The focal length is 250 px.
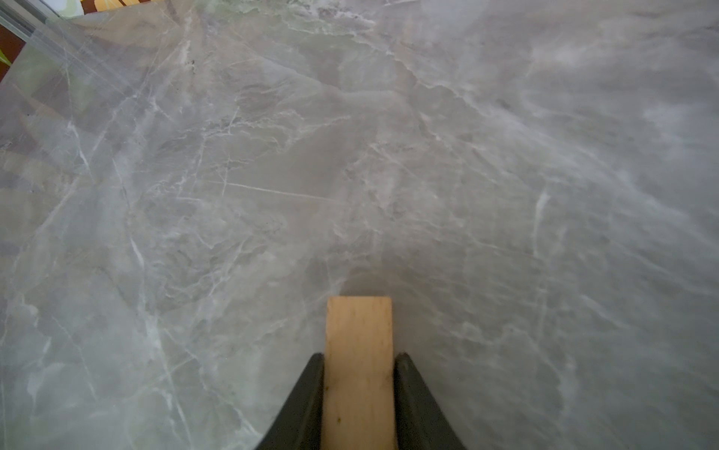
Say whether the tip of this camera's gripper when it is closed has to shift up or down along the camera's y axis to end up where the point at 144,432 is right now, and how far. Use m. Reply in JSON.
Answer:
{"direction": "down", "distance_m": 0.036}

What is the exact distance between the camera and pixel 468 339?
0.097m

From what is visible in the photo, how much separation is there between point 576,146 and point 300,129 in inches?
5.36

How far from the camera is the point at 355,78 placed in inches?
5.94

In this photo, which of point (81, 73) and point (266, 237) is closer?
point (266, 237)

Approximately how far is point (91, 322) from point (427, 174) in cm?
19.4

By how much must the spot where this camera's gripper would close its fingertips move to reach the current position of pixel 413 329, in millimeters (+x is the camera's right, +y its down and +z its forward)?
(22, -11, 7)

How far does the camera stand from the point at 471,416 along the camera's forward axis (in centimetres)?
9.0

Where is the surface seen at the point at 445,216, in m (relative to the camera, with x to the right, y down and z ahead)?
(0.040, -0.003, 0.114)

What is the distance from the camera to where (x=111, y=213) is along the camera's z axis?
161 millimetres

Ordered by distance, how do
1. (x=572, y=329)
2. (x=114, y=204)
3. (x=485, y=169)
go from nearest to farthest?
1. (x=572, y=329)
2. (x=485, y=169)
3. (x=114, y=204)

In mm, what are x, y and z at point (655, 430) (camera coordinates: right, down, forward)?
(93, 60, 78)

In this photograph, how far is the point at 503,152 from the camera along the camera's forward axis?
0.117 m

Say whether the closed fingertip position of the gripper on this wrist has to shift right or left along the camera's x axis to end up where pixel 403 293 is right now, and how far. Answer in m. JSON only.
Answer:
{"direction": "right", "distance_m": 0.019}

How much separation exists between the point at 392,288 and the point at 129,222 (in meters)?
0.165

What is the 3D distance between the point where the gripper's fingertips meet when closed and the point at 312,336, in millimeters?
26

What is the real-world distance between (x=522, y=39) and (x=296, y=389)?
0.600 feet

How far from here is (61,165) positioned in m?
0.188

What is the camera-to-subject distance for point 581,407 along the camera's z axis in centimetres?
8.4

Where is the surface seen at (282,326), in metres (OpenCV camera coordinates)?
(-0.034, 0.043, 0.114)

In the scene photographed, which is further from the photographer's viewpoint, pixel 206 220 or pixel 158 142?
pixel 158 142

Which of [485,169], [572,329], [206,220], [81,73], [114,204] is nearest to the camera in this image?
[572,329]

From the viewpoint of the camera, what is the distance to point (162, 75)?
0.195 meters

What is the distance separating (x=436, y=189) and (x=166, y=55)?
0.778 feet

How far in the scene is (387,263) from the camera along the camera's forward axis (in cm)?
11.3

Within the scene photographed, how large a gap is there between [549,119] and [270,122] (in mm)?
149

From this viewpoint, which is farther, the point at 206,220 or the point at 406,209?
the point at 206,220
